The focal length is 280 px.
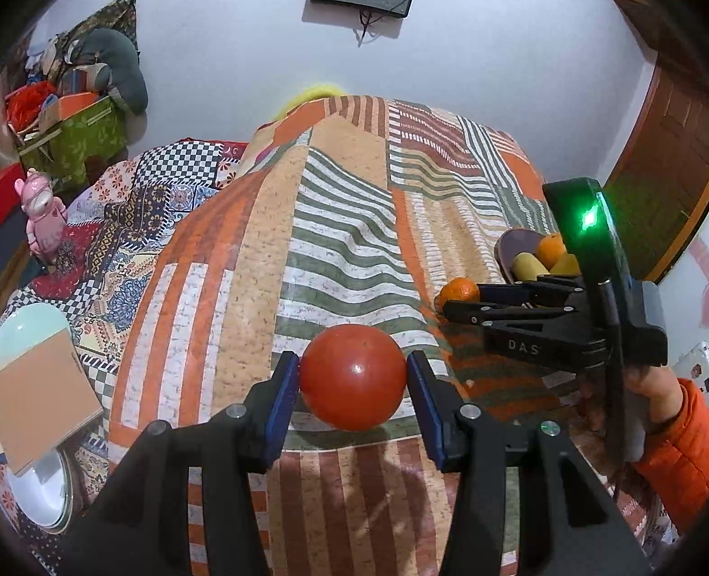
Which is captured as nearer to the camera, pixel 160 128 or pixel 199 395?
pixel 199 395

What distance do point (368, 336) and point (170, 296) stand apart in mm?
127

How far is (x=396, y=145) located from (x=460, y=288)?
28.5 centimetres

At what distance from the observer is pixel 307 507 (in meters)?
0.12

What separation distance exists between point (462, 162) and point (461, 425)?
1.688 ft

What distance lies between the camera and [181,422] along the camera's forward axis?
11.9 centimetres

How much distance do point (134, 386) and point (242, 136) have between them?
4.315 feet

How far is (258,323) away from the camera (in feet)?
0.55

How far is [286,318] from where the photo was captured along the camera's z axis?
0.593 feet

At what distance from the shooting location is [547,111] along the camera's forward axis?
3.587 feet

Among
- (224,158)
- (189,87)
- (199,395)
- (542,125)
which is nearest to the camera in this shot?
(199,395)

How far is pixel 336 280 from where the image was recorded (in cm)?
21.5

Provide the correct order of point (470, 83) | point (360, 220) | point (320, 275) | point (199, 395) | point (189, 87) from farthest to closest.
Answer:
point (470, 83)
point (189, 87)
point (360, 220)
point (320, 275)
point (199, 395)

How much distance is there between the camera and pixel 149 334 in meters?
0.13

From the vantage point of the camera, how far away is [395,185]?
0.36 m

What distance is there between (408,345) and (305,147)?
23.2 cm

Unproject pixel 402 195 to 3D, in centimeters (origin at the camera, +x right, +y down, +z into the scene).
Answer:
(6.4, -12.2, 35.2)

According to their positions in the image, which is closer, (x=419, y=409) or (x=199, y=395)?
(x=419, y=409)

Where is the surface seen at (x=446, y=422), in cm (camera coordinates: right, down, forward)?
(2.8, 4.1, 7.4)

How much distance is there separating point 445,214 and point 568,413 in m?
0.28

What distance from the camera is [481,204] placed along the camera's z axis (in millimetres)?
385

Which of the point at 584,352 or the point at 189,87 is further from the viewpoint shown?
the point at 189,87

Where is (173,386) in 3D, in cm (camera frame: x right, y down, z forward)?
(-10.1, 5.6, 12.5)
